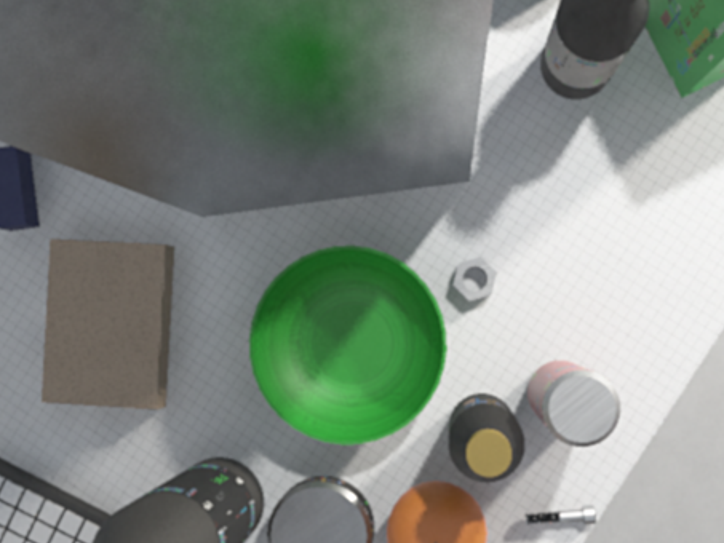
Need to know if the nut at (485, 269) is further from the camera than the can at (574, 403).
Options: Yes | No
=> Yes
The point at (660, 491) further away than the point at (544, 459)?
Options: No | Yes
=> Yes
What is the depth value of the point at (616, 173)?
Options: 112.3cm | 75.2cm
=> 75.2cm
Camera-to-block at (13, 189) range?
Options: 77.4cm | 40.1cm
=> 77.4cm
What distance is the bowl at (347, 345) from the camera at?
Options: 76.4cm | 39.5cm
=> 76.4cm
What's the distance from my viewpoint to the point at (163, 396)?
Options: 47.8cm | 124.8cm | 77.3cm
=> 77.3cm
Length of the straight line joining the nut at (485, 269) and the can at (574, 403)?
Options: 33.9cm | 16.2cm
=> 16.2cm
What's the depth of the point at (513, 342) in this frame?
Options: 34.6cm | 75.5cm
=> 75.5cm
